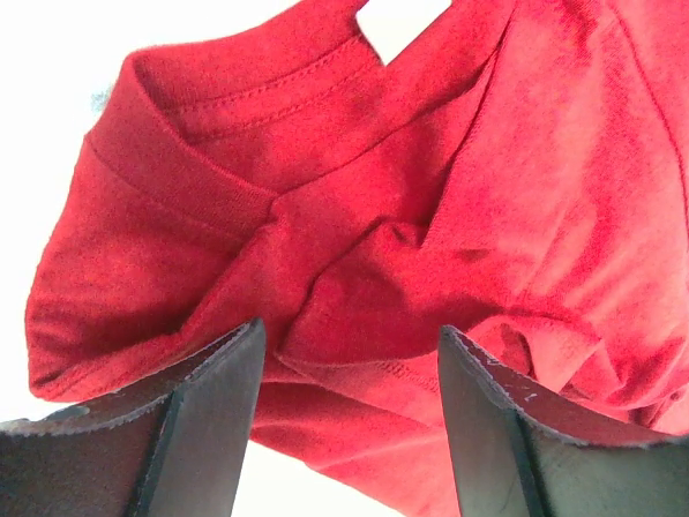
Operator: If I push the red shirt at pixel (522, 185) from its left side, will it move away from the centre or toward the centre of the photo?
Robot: Away from the centre.
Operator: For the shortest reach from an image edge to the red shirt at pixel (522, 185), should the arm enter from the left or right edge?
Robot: Right.
